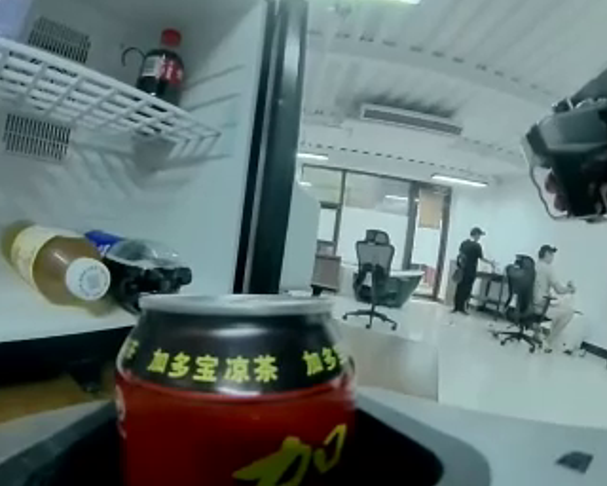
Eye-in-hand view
the spot at pixel (355, 112) or the fridge at (35, 152) nearer to camera
1. the fridge at (35, 152)
2. the spot at pixel (355, 112)
1
Which is at a greater distance from the camera, the spot at pixel (222, 456) or the spot at pixel (389, 224)?
1. the spot at pixel (389, 224)
2. the spot at pixel (222, 456)
1
How far off is the fridge at (35, 152) from the spot at pixel (192, 371)?
1. 8.5 in
2. 15.9 in
2
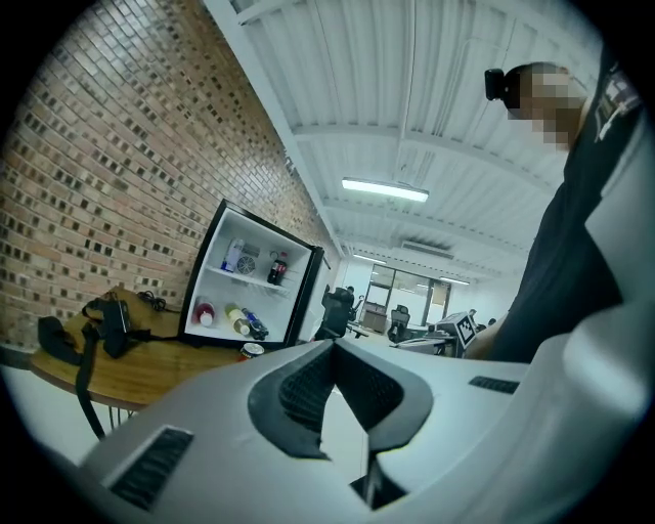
the spot at pixel (412, 224) or the spot at pixel (456, 260) nearer to camera
1. the spot at pixel (412, 224)
2. the spot at pixel (456, 260)
1
Which is at a greater distance from the camera, the spot at pixel (412, 269) or the spot at pixel (268, 192)?
1. the spot at pixel (412, 269)
2. the spot at pixel (268, 192)
1
How far off is the spot at pixel (462, 245) from the spot at pixel (412, 224)?
1. 63.4 in
2. 38.8 in
3. 103.8 in
4. 169.8 in
1
